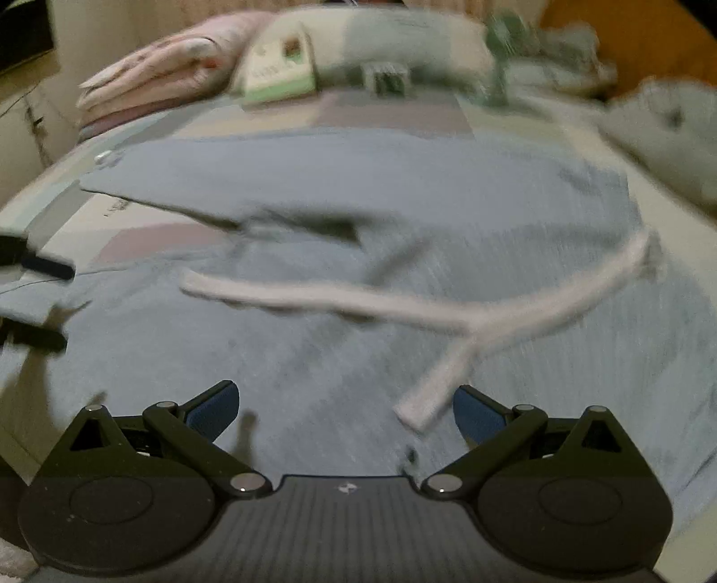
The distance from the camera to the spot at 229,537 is 4 cm.
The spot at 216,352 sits 19 cm from the camera.
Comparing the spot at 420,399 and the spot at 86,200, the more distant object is the spot at 86,200.
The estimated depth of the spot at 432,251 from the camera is 21 cm.
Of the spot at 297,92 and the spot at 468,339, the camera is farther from the spot at 297,92.
